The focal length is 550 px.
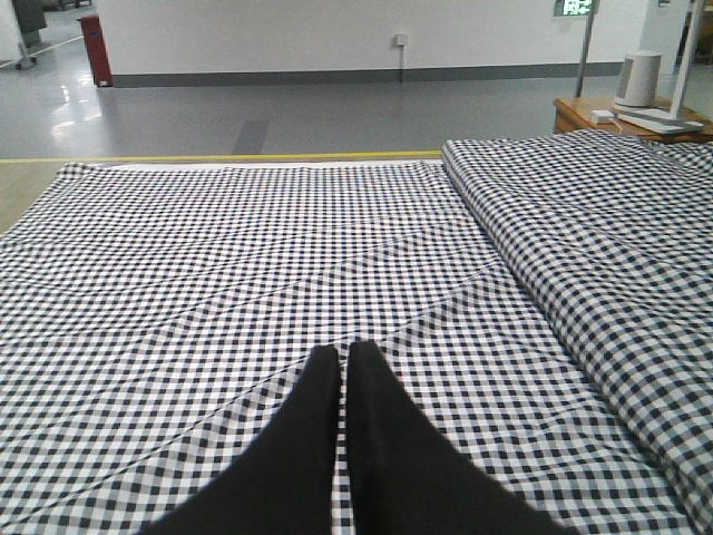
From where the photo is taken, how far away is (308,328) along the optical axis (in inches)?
34.23

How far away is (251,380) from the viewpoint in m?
0.764

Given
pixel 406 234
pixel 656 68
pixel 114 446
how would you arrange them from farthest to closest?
pixel 656 68
pixel 406 234
pixel 114 446

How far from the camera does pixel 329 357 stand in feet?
0.402

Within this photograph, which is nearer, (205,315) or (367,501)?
(367,501)

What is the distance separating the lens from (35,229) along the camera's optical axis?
120.6 cm

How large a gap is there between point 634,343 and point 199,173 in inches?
44.64

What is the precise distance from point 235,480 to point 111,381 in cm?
78.4

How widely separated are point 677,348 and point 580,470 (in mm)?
195

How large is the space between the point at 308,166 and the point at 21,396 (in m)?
0.928

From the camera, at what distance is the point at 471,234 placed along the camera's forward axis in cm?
112.2

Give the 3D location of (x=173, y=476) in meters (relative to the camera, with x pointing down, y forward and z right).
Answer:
(0.259, 0.623, -0.191)

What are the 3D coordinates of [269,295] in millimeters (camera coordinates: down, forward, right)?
(88, 951, -130)

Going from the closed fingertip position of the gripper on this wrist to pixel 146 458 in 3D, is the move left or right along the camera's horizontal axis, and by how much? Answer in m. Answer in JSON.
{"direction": "left", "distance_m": 0.229}

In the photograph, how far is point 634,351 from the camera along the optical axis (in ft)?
2.234

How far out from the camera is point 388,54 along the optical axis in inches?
190.58

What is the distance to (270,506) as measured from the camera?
0.206ft

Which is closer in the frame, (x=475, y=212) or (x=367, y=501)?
(x=367, y=501)

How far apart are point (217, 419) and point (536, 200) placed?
738mm

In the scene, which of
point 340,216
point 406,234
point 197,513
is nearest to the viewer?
point 197,513

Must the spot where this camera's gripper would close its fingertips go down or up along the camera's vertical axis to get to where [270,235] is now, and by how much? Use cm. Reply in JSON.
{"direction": "up", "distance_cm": 4.9}

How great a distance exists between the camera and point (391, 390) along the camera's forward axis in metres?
0.097

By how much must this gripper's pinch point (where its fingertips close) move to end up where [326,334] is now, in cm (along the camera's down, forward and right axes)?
(11.0, 73.3, -2.7)

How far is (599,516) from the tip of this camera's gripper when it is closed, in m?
0.577

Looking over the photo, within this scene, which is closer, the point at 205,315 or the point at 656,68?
the point at 205,315

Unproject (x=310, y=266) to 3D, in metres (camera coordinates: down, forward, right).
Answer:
(0.042, 1.033, -0.064)

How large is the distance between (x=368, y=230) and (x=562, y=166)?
1.540 ft
